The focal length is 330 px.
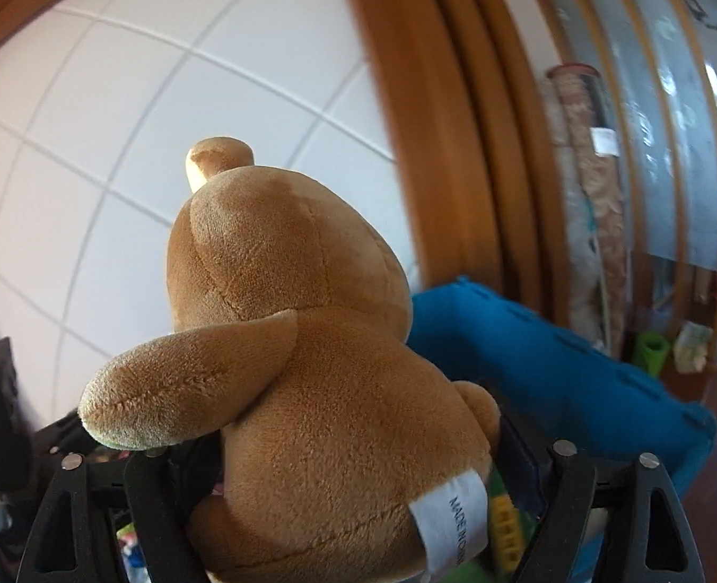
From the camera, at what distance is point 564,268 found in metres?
0.862

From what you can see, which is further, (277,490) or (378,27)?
(378,27)

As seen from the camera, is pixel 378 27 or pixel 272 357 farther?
pixel 378 27

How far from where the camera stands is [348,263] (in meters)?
0.109

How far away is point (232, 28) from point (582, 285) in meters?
1.276

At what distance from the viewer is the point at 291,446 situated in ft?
0.217

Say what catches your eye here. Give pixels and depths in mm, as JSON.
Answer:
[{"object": "plush bear", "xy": [314, 406], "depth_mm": 72}]

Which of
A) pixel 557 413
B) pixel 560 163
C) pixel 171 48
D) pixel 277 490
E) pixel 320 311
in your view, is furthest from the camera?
pixel 560 163

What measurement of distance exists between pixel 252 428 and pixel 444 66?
0.837m

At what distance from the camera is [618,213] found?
2.679ft

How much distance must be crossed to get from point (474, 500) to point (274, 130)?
2.703ft

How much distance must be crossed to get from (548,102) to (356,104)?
61.7 centimetres

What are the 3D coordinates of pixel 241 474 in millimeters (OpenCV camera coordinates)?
(-28, 43, 66)

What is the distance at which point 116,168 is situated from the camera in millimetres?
621

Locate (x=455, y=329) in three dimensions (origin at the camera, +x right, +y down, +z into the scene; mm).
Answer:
(203, 79, 663)

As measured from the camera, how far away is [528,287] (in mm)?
836

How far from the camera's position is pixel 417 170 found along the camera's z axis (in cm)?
72.2

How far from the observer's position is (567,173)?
82.7 cm
